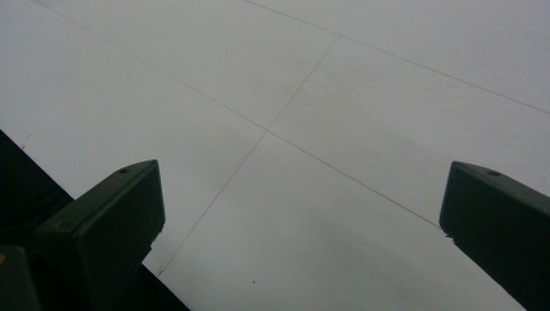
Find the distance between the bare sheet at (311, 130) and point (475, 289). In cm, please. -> 11.9
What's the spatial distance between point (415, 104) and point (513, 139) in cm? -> 5.5
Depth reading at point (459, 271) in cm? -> 13.8
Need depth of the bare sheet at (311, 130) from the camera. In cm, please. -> 18.2
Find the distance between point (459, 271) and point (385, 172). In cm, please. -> 6.0
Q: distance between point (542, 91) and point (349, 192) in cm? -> 13.2
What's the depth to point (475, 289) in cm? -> 13.4
